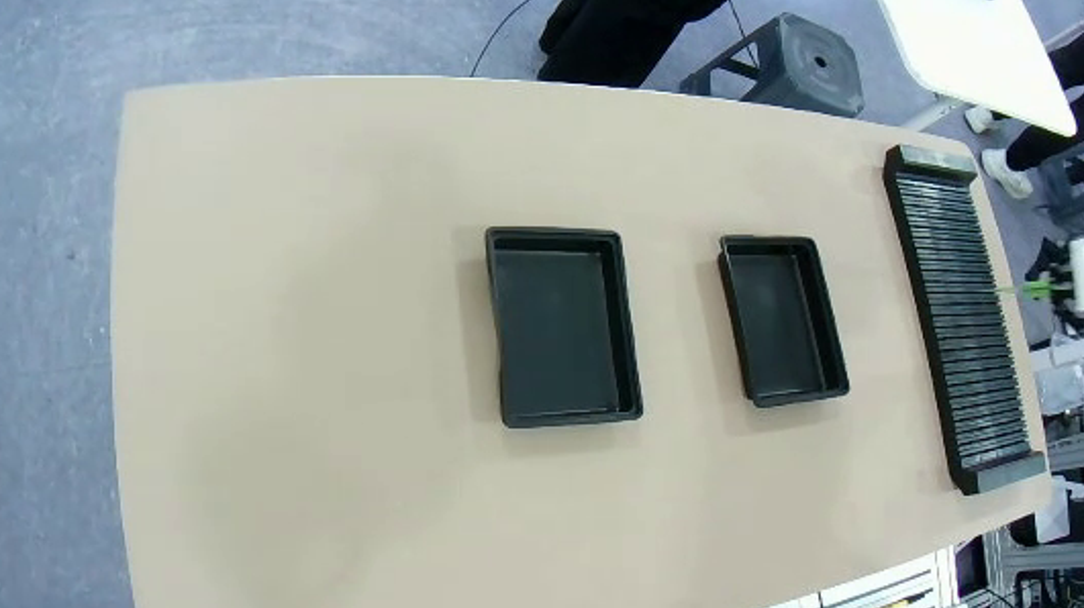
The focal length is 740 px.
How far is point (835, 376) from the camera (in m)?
0.80
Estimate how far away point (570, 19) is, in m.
1.57
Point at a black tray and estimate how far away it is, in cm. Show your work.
Location: (568, 372)
Opposite edges: (555, 229), (573, 422)
Size in pixels = √((573 − 555)² + (422 − 229)²) = 194 px
Real size ≈ 18.7 cm
Distance from the camera = focal length × real size ÷ size in pixels = 740 × 18.7 ÷ 194 = 71.3 cm
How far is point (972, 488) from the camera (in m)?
0.84
